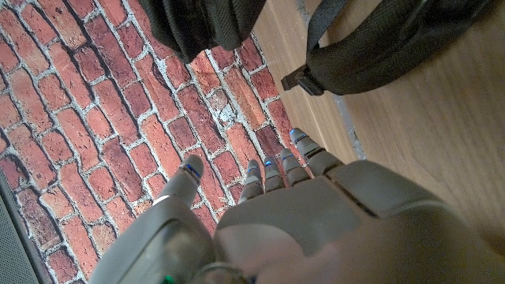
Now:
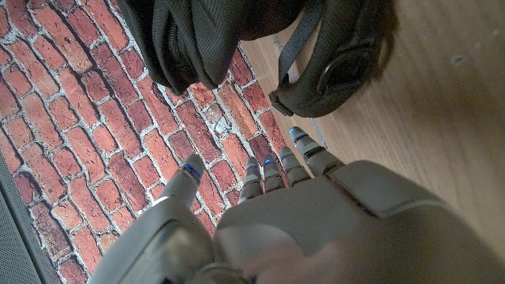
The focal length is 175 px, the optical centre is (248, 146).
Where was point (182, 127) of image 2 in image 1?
[184, 113]
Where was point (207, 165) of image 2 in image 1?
[210, 155]
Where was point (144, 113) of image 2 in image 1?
[143, 96]
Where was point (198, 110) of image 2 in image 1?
[201, 95]
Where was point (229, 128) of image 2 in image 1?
[234, 117]
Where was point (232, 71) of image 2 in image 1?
[240, 54]
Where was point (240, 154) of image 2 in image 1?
[245, 145]
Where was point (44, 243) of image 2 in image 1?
[31, 232]
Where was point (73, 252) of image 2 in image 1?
[63, 242]
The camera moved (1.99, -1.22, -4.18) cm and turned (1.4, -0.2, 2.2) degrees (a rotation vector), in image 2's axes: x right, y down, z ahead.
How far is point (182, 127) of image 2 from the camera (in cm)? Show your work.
Match in image 1: (184, 113)
Lens distortion: small
Without the rotation = (184, 113) rotated by (-1.4, 0.2, -2.2) degrees = (184, 120)
Disparity in y = 120 − 127 = -7 px, too small to triangulate
Depth ≈ 55.2 cm
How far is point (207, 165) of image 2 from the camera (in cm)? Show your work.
Match in image 1: (210, 155)
Lens distortion: small
Without the rotation = (210, 155) rotated by (-1.4, 0.2, -2.2) degrees = (211, 161)
Disparity in x = 211 − 207 = 4 px, too small to triangulate
Depth ≈ 55.4 cm
